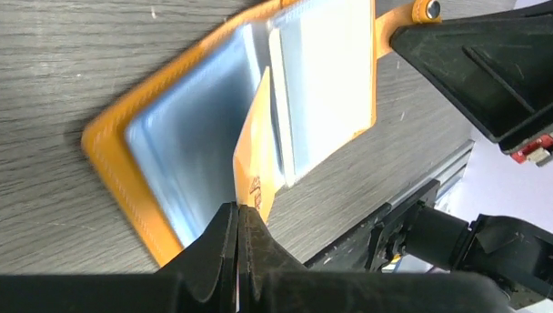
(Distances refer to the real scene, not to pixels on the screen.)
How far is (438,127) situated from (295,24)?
1.218ft

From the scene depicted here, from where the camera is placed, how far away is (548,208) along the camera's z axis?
0.667 meters

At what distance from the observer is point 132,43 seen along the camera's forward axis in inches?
5.00

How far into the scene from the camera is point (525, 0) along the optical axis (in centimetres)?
61.5

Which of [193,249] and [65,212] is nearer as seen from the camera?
[193,249]

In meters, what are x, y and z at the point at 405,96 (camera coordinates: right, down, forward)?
(0.113, -0.053, 0.359)

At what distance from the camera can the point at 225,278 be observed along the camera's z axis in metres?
0.079

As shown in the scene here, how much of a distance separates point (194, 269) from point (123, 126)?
0.225ft

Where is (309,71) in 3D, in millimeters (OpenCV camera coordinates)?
(15, -40, 187)

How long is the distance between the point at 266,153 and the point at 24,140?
0.089 meters

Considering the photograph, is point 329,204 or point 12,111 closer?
point 12,111

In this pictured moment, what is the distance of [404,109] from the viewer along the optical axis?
368 mm

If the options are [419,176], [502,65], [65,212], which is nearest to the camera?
[65,212]

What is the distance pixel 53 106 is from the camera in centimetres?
11.2

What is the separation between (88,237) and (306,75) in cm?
11.7

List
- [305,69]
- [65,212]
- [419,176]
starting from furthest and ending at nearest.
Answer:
[419,176]
[305,69]
[65,212]

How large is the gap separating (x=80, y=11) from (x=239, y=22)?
6.7cm

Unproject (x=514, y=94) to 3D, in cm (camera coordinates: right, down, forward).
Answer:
(12.0, -3.2, 21.0)

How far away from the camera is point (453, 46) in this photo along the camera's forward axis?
211 millimetres

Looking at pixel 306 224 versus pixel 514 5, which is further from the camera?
pixel 514 5

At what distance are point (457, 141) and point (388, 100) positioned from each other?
0.336 m

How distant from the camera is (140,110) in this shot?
13.4cm

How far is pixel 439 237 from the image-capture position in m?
0.454
